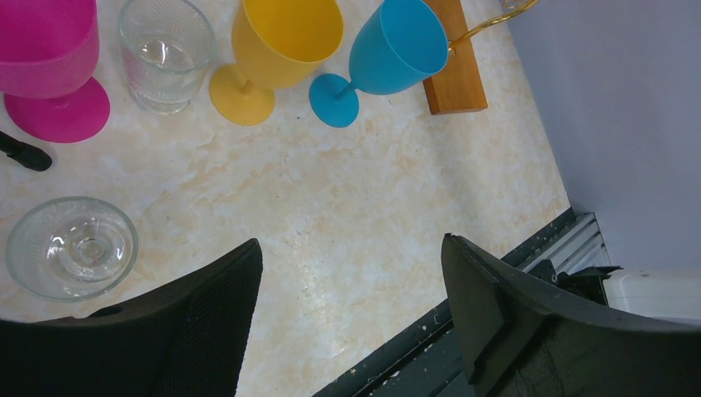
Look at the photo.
1. Would the yellow goblet located at (288, 31) have to shift left in the image to move horizontally toward the pink goblet located at (57, 83)?
[A] no
[B] yes
B
2. First claim: the blue goblet located at (412, 50) is closer to the camera than the pink goblet located at (57, 83). Second claim: the pink goblet located at (57, 83) is closer to the camera than the blue goblet located at (412, 50). Which should be rejected, the first claim or the second claim?
[A] the first claim
[B] the second claim
A
3. If the photo were cut vertically halfway between the pink goblet located at (57, 83) and the blue goblet located at (412, 50), would the blue goblet located at (412, 50) be on the right or left piece?
[A] left
[B] right
B
4. After the wrist spins the camera half a turn around its viewing axis, where would the blue goblet located at (412, 50) be relative to the yellow goblet located at (288, 31): left or right?
[A] left
[B] right
A
